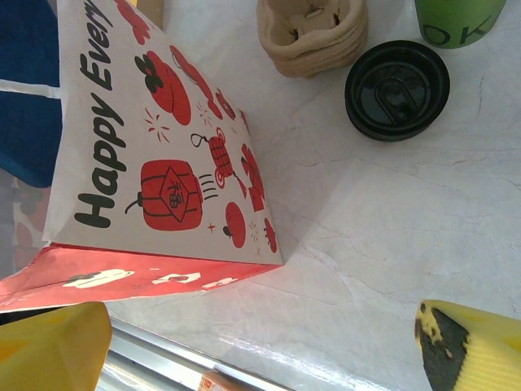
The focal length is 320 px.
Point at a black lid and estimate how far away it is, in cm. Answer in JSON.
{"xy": [399, 83], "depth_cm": 31.1}
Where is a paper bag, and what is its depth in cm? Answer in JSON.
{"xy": [158, 211], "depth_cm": 17.7}
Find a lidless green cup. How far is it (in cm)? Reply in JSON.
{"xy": [451, 24], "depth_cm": 27.2}
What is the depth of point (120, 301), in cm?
45.1
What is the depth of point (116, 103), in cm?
16.8
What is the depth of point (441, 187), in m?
0.299
